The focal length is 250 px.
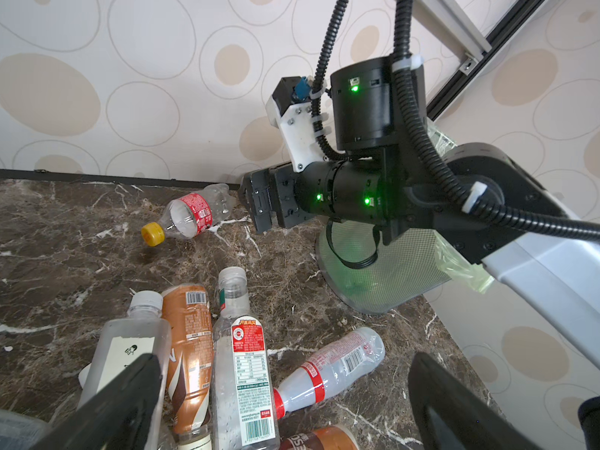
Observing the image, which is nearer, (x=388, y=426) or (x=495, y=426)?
(x=495, y=426)

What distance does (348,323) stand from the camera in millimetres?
481

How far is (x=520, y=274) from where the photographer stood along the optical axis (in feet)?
0.587

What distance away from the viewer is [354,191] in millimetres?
225

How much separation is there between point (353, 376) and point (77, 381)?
0.329m

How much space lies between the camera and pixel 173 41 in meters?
0.333

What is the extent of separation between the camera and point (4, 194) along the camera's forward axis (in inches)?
11.73

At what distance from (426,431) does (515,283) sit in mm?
145

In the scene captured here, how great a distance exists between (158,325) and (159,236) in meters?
0.148

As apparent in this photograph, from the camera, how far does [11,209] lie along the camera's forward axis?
293mm

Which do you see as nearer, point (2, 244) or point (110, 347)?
point (110, 347)

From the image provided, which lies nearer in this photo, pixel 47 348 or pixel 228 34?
pixel 47 348

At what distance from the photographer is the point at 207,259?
403 mm

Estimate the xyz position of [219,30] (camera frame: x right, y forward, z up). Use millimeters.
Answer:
(-116, 349, 258)

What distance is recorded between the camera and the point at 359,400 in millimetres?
397

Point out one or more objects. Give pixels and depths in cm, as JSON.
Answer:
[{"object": "red-and-white-labelled bottle", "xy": [245, 370], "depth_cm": 27.8}, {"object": "brown-wrapped bottle", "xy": [187, 343], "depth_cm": 26.4}]

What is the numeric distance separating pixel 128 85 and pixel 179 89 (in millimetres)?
68

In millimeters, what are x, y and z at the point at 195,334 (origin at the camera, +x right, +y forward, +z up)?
(-117, 272, -113)
